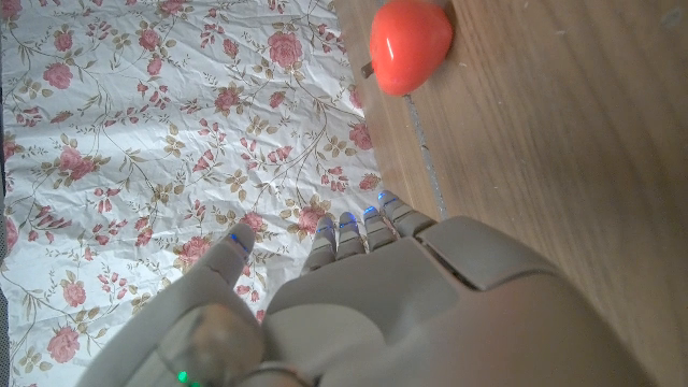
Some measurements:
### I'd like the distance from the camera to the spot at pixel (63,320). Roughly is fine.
20in.

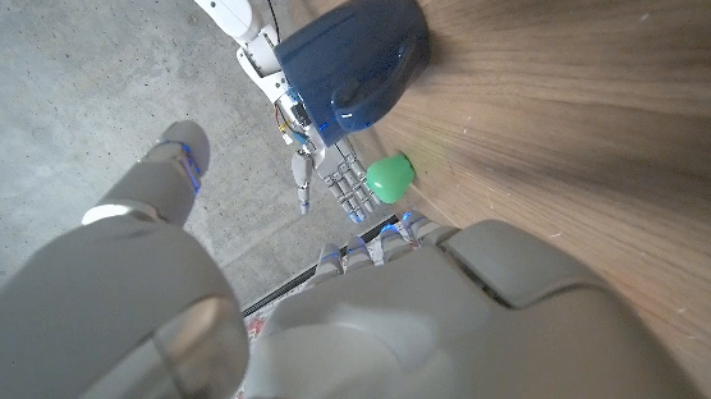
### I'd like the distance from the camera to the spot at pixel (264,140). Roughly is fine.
40in.

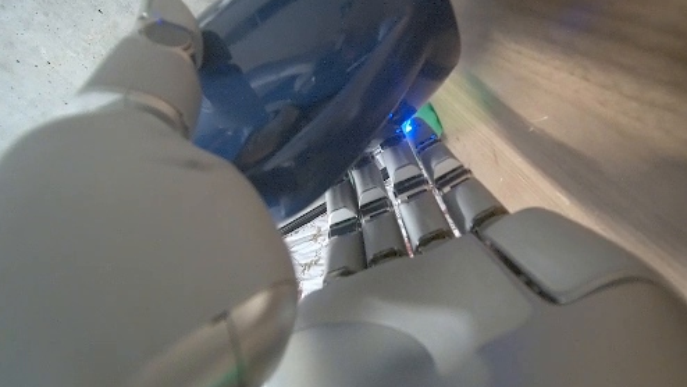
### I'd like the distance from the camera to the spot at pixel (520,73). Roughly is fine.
5in.

